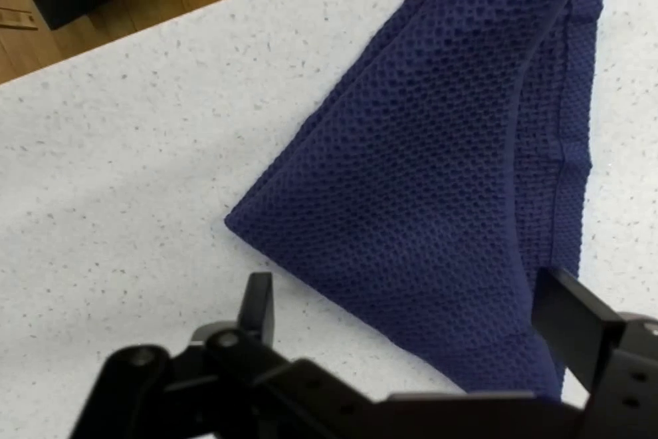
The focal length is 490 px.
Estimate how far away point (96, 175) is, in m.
0.277
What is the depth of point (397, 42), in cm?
22.4
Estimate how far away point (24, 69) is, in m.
1.090
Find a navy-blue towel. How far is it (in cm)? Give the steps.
Location: (413, 207)
Edges: (273, 162), (582, 201)
Apparent size = √((582 − 273)² + (201 − 162)²) = 311 px
Physical size ≈ 17.7 cm
Depth = focal length × physical size ÷ apparent size = 490 × 17.7 ÷ 311 = 27.9 cm
